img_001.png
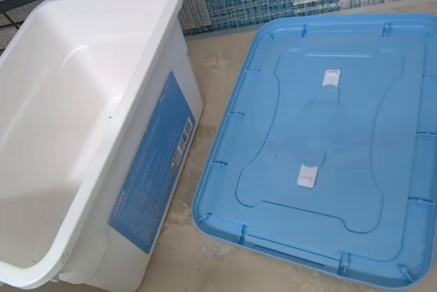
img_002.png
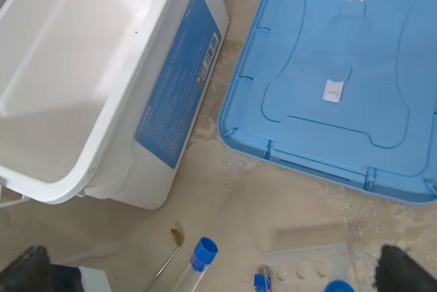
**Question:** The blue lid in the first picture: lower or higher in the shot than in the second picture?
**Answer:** Lower

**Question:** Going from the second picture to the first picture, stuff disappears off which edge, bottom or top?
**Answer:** Bottom

